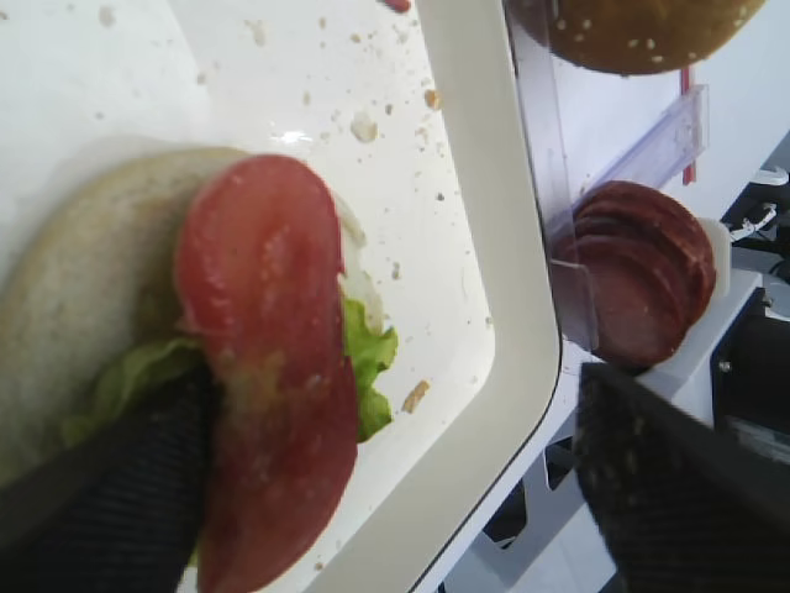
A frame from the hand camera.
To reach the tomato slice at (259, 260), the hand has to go left.
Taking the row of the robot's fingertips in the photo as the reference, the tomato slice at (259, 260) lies above it.
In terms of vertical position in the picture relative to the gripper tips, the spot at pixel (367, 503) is further down.
